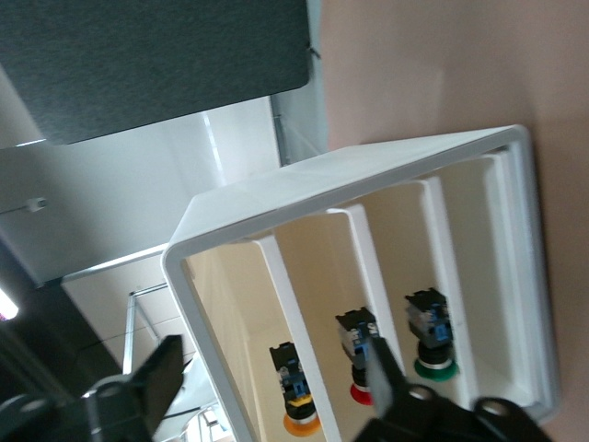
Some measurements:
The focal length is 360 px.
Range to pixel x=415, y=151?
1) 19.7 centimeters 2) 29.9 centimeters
2

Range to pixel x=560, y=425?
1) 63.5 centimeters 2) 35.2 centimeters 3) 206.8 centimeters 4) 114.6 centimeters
2

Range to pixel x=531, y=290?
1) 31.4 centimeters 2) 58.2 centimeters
1

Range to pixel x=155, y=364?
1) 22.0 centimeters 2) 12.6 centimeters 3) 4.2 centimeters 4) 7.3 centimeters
2

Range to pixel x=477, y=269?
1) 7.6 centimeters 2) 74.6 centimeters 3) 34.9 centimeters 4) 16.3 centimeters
3

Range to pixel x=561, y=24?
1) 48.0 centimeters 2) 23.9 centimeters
2

